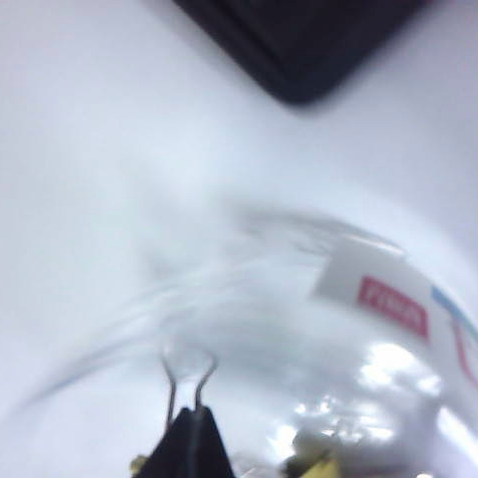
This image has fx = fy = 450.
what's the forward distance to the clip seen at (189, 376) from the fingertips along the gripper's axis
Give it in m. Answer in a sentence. Along where the gripper points, the separation between its tips and the clip seen at (189, 376) is 0.043 metres.
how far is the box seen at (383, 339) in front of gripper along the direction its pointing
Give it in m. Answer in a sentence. Moving straight along its axis, the tool tip reaches the level of the box seen at (383, 339) after 0.028 metres.
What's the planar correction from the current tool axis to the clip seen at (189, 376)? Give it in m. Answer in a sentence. The sideways and vertical offset from the gripper's axis to the clip seen at (189, 376) is 0.008 metres left and 0.032 metres down.
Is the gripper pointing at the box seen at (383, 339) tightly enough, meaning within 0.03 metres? no
